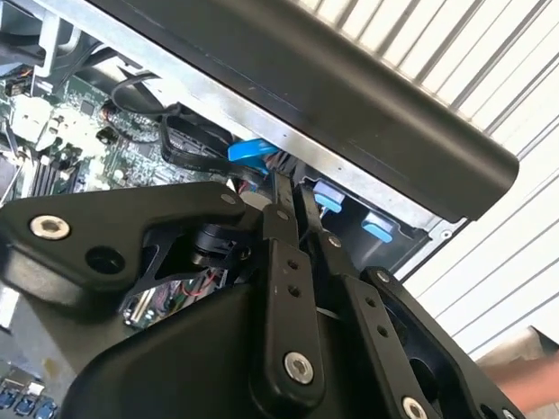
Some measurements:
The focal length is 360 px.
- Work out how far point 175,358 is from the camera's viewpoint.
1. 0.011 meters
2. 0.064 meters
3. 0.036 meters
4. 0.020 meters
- 2
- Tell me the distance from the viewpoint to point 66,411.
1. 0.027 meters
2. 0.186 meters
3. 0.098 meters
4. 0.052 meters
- 4
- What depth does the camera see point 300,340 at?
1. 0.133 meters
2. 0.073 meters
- 2
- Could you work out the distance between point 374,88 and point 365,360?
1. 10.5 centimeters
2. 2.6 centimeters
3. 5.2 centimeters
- 1
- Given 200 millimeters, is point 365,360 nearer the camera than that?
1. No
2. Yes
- 2
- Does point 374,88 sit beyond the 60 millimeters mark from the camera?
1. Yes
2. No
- 1
